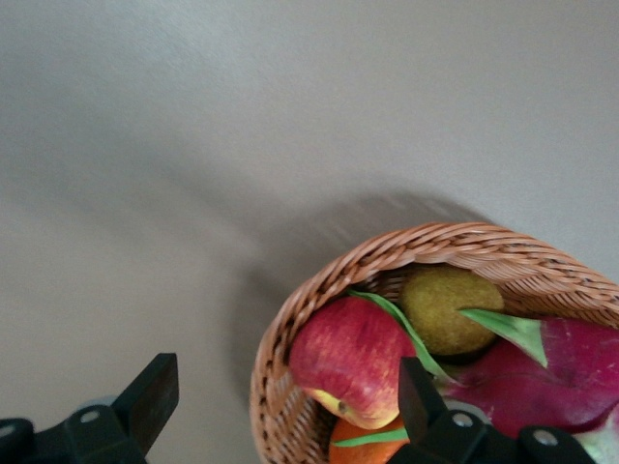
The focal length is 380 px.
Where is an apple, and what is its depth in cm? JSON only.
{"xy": [349, 348], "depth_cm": 19.9}
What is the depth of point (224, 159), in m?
0.268
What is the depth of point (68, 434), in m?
0.097
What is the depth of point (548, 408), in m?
0.206
